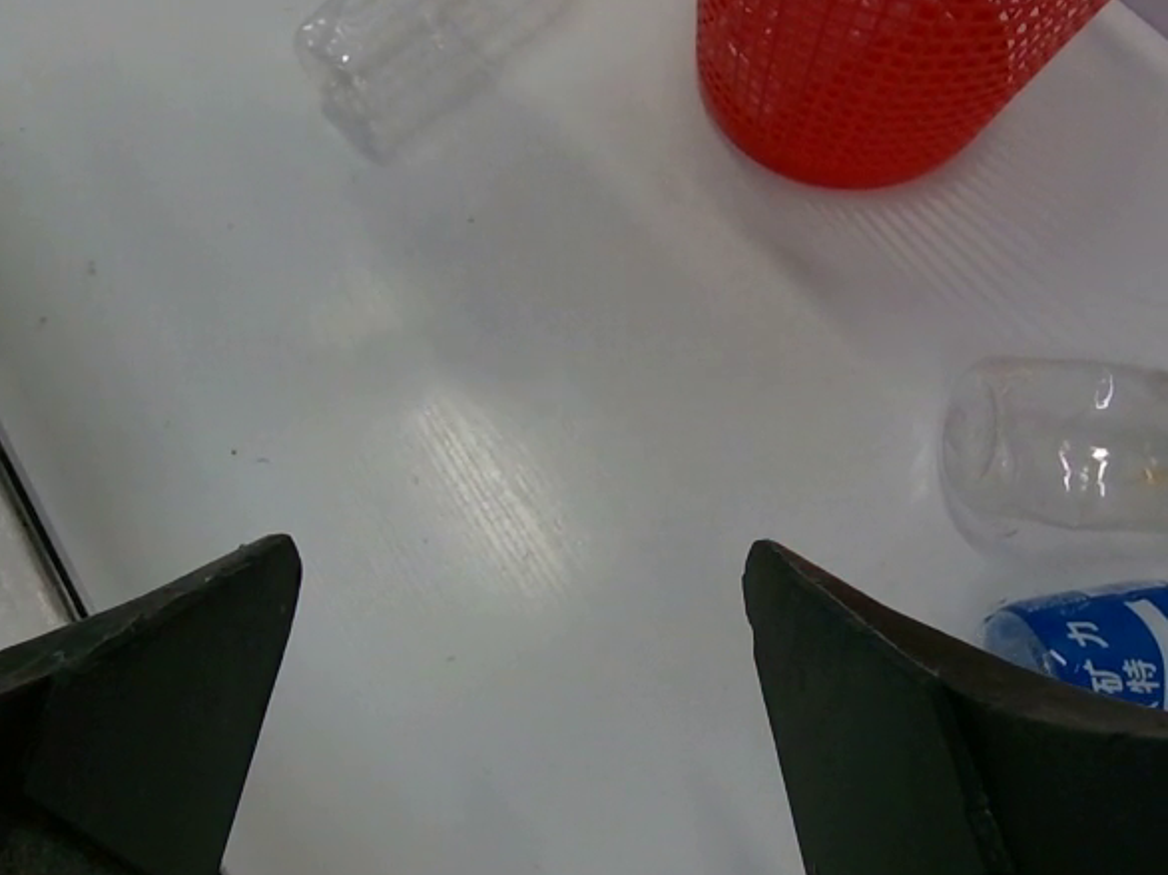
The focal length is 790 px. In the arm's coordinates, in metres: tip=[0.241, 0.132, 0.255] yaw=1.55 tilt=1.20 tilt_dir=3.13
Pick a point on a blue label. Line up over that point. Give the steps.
Blue label: pixel (1103, 636)
Spot straight below the gripper: (547, 656)
Offset right in the image ≈ 0.226 m
Offset up in the image ≈ 0.004 m
Image right, in the arm's axes = (cos(yaw), sin(yaw)) = (cos(1.55), sin(1.55)) = (0.021, 1.000)
Image up, in the arm's axes = (-sin(yaw), cos(yaw)) = (-1.000, 0.021)
Move = offset right × image right + offset up × image up = 0.226 × (0.021, 1.000) + 0.004 × (-1.000, 0.021) = (0.001, 0.226) m
New position = tip + move = (0.241, 0.132) + (0.001, 0.226) = (0.242, 0.358) m
Distance to move = √(0.001² + 0.226²) = 0.226 m
Already lined up (within 0.02 m)? 0.226 ≥ 0.02, so no
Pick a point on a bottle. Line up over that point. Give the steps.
Bottle: pixel (1055, 443)
Spot straight below the gripper: (547, 656)
Offset right in the image ≈ 0.261 m
Offset up in the image ≈ 0.107 m
Image right, in the arm's axes = (cos(yaw), sin(yaw)) = (cos(1.55), sin(1.55)) = (0.021, 1.000)
Image up, in the arm's axes = (-sin(yaw), cos(yaw)) = (-1.000, 0.021)
Move = offset right × image right + offset up × image up = 0.261 × (0.021, 1.000) + 0.107 × (-1.000, 0.021) = (-0.102, 0.263) m
New position = tip + move = (0.241, 0.132) + (-0.102, 0.263) = (0.139, 0.395) m
Distance to move = √((-0.102)² + 0.263²) = 0.282 m
Already lined up (within 0.02 m)? 0.282 ≥ 0.02, so no
